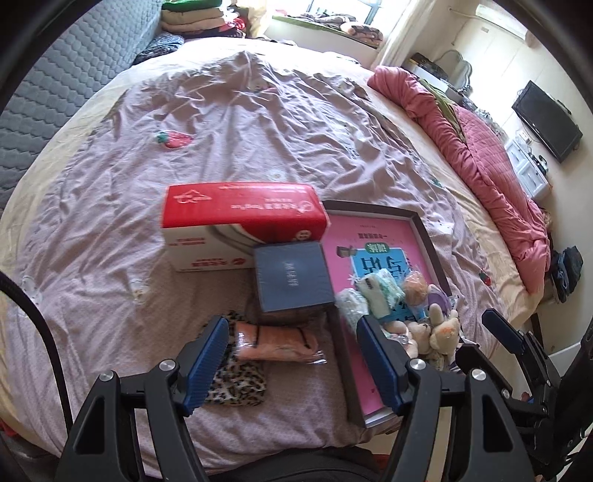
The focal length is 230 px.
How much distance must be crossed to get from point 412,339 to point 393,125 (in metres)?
0.66

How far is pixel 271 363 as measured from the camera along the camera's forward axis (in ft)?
0.77

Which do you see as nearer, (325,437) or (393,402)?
(393,402)

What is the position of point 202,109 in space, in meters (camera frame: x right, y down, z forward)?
(-0.209, -0.339, 0.406)

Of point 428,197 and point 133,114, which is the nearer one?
point 133,114

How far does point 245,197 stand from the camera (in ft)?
0.77

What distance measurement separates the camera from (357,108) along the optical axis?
578mm

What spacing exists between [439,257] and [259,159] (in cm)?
38.6

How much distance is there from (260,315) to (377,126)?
0.64 meters

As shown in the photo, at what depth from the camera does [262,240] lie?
237 mm

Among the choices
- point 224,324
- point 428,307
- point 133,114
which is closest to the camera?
point 224,324

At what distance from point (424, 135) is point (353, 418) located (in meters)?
1.04

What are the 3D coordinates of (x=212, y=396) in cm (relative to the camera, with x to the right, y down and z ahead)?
(-8.2, 13.7, 18.7)

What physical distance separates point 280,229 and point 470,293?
0.42 meters

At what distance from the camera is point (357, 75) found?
97.0 cm

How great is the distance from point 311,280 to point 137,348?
0.680 ft

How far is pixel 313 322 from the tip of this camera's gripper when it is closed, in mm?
150

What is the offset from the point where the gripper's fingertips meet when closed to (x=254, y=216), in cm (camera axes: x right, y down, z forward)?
(-4.0, -7.8, 9.2)

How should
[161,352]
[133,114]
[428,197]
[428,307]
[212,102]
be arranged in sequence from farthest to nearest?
[428,197] → [212,102] → [133,114] → [428,307] → [161,352]

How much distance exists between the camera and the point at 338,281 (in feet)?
0.98

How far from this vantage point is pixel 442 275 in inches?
13.18

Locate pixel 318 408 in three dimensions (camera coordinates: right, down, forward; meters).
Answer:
(0.028, 0.170, 0.219)

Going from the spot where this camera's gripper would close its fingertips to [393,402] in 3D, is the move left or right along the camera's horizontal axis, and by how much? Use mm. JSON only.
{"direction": "right", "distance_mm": 35}

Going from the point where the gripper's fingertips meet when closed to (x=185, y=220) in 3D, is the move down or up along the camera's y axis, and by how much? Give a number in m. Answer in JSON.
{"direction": "up", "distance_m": 0.072}

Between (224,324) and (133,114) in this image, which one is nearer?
(224,324)

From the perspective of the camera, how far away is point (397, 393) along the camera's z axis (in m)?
0.06

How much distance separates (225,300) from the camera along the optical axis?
10.07 inches
